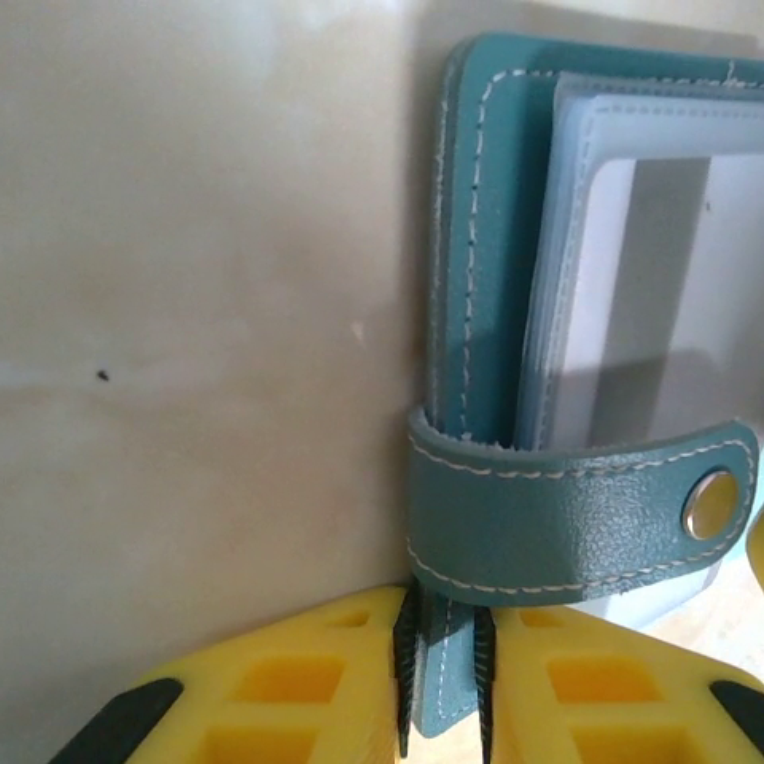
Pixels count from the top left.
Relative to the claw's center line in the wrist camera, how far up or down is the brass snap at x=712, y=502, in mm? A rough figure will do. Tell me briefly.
Jog 23 mm up.
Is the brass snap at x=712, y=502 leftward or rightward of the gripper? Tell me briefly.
Right for the brass snap at x=712, y=502.
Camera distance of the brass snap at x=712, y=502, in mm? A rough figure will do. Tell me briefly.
Estimated at 81 mm.
